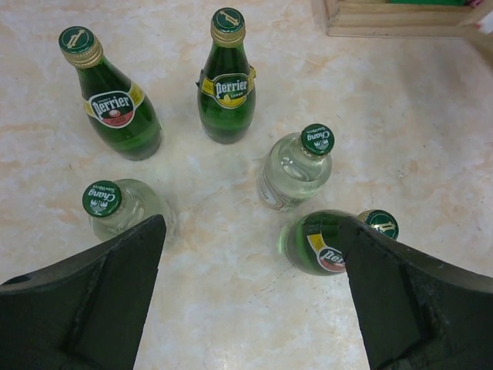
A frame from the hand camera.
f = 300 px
is the green Chang cap at <102, 198> thinner than 1 cm across
Reply YES or NO. NO.
Planning a pinch grasp on the Perrier bottle at <120, 112>: how wide is it in centimetres? Reply in plain English. The Perrier bottle at <120, 112> is roughly 4.9 cm across.
Work out how far the green-capped bottle at <117, 204> is from the camera's viewpoint. Report lengths in centimetres. Reply in plain English. The green-capped bottle at <117, 204> lies at roughly 20.9 cm from the camera.
